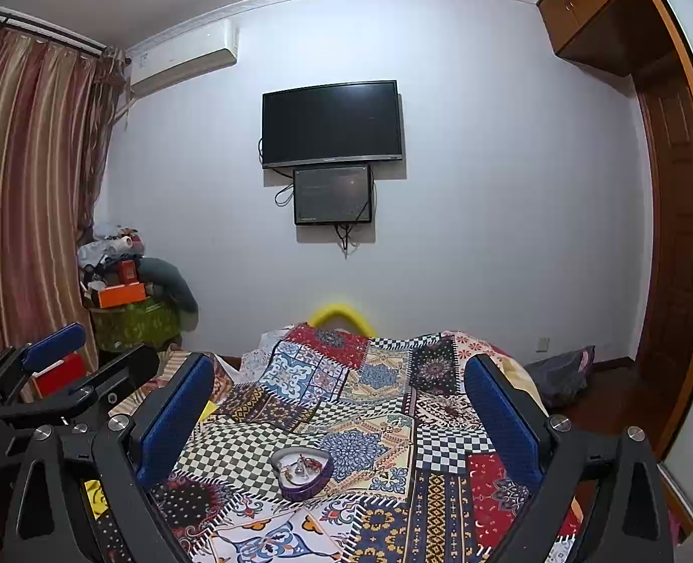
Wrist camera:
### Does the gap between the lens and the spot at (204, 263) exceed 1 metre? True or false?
True.

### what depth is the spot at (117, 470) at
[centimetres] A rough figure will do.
5 centimetres.

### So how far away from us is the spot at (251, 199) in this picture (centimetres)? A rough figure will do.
163 centimetres.

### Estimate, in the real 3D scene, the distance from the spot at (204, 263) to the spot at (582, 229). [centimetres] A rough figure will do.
226 centimetres.

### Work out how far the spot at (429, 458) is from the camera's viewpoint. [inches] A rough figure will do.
17 inches.

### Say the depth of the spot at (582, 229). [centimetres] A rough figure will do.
141 centimetres.

